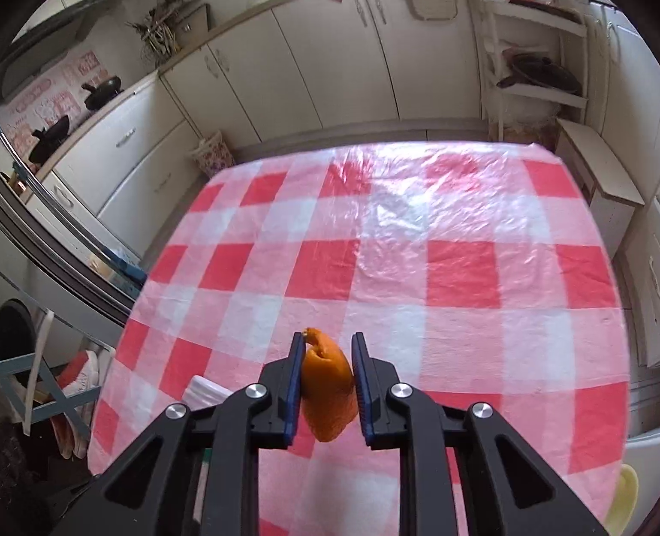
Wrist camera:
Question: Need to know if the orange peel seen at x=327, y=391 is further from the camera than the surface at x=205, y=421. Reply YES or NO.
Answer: YES

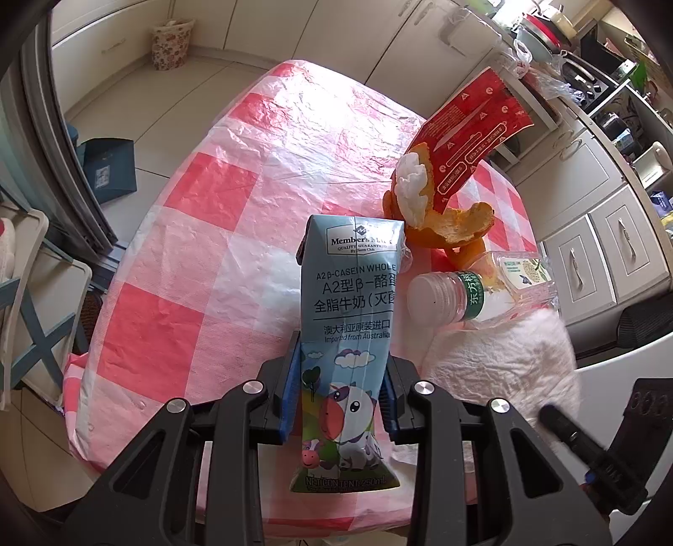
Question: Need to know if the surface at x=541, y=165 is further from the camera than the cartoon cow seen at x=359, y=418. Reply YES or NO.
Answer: YES

